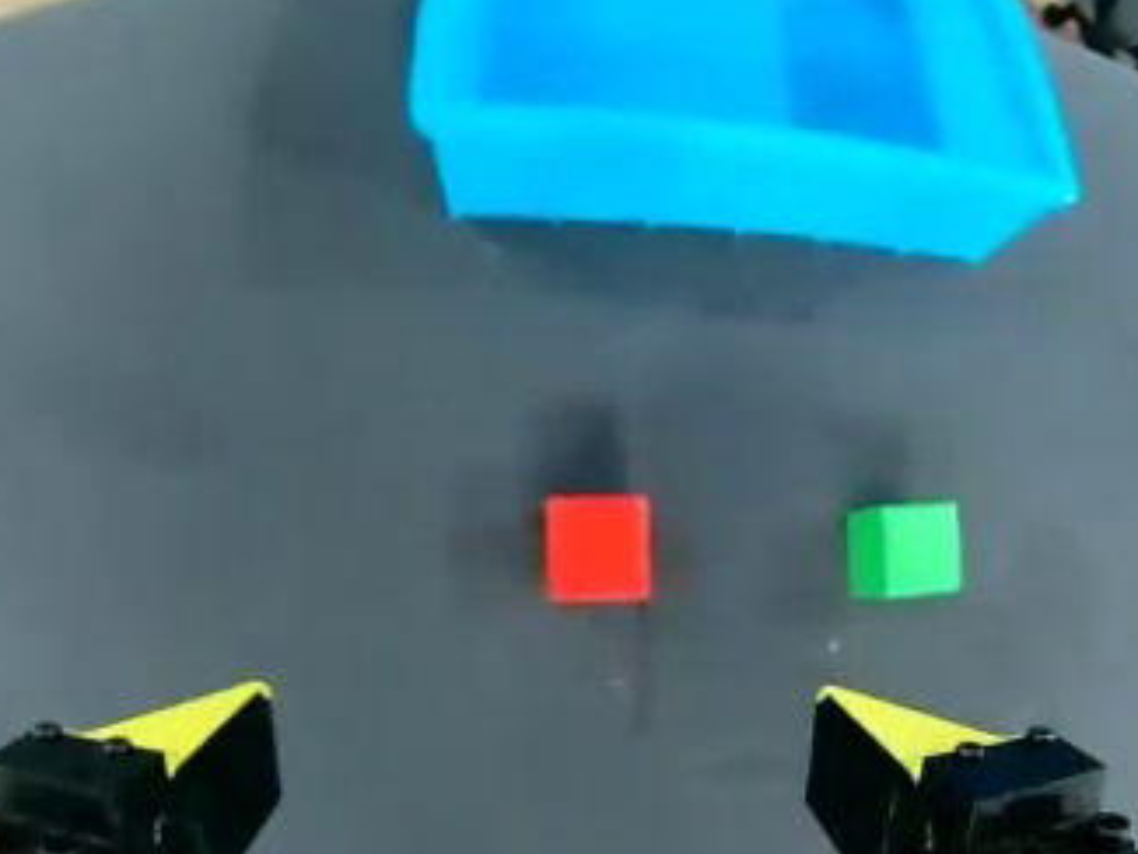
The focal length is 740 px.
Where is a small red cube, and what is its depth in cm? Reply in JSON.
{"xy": [593, 533], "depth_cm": 21.7}
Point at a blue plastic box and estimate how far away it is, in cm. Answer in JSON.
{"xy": [677, 26], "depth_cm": 28.8}
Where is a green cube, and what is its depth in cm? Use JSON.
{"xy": [905, 547], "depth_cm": 21.8}
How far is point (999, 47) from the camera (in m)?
0.228
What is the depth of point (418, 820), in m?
0.224
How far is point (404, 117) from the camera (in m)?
0.277
